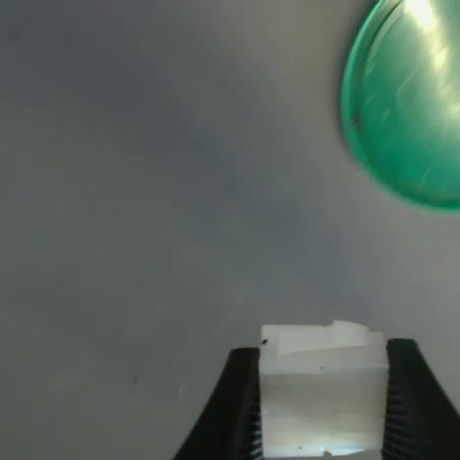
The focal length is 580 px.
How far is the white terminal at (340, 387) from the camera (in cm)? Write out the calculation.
Physical span ~ 2.4 cm
Edges: (261, 391), (386, 386)
Span in pixels = sqrt((386 - 261)**2 + (391 - 386)**2) = 125 px
Distance from the camera = focal length * physical span / span in pixels = 580 * 2.4 / 125 = 11.1 cm
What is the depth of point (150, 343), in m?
0.241
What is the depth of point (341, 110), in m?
0.204
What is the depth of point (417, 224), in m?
0.227
